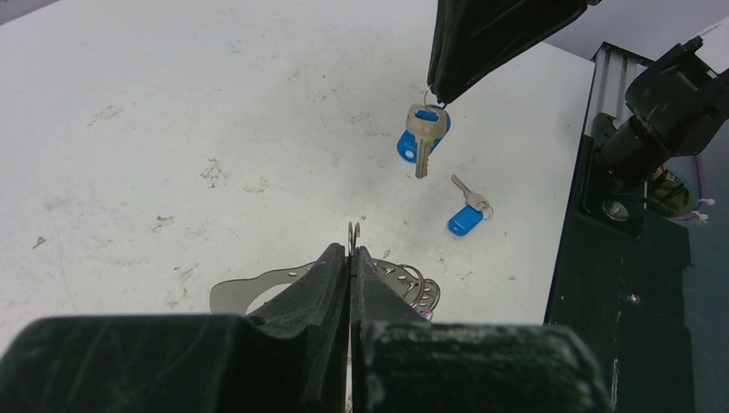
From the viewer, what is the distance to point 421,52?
551mm

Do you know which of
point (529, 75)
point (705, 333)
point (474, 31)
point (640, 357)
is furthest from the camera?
point (529, 75)

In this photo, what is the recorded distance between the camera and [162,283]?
0.308 meters

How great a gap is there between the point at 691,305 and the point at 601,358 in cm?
13.4

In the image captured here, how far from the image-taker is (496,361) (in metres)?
0.031

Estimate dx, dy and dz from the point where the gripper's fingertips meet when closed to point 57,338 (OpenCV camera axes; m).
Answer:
(-0.022, -0.005, -0.116)

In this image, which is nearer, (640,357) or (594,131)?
(640,357)

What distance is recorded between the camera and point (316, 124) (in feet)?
1.433

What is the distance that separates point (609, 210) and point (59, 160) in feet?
1.918

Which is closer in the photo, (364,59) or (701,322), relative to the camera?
(701,322)

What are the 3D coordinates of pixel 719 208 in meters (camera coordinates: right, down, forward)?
(0.447, -0.003, 0.460)

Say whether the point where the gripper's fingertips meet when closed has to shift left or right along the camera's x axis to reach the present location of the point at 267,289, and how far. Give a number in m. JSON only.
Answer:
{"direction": "left", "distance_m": 0.076}

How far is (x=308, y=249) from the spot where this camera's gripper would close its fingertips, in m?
0.202

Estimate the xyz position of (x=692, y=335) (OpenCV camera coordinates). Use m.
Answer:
(0.319, 0.121, 0.356)

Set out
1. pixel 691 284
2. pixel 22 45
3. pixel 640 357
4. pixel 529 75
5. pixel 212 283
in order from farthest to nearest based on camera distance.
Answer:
1. pixel 529 75
2. pixel 22 45
3. pixel 691 284
4. pixel 640 357
5. pixel 212 283

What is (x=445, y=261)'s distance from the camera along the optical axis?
1.186 feet

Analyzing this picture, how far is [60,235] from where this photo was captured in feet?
1.041

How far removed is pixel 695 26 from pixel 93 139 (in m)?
0.843

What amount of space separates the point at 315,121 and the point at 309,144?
39mm

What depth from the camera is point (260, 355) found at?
4.4 cm

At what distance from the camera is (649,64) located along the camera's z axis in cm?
63.0

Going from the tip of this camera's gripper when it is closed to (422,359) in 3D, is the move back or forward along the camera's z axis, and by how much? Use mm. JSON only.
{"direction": "back", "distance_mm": 118}

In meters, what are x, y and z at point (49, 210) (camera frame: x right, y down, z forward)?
(-0.280, -0.001, 0.328)

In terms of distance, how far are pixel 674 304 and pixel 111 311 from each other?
0.520 metres

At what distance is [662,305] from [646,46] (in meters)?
0.480

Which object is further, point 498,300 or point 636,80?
point 636,80

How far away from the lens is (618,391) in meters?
0.315
